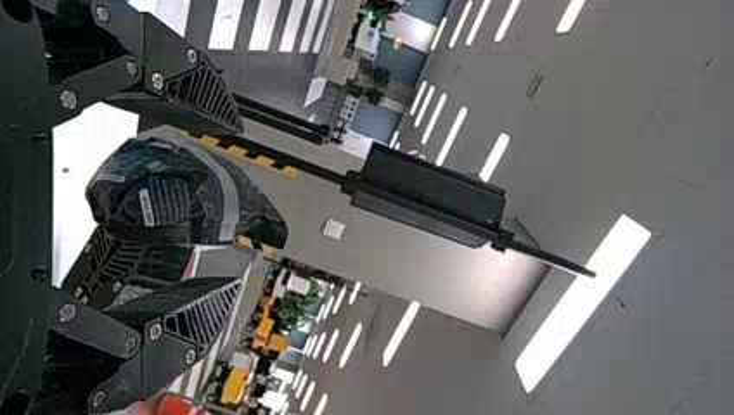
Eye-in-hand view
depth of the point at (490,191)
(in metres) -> ~1.791 m.
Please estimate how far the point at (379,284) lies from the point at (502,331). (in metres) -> ~0.994 m.
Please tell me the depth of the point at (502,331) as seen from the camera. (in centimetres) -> ~277.4 cm.
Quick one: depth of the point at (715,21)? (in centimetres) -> ~201.1 cm.
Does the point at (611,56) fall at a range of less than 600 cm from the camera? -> Yes.
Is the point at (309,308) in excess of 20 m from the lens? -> No.
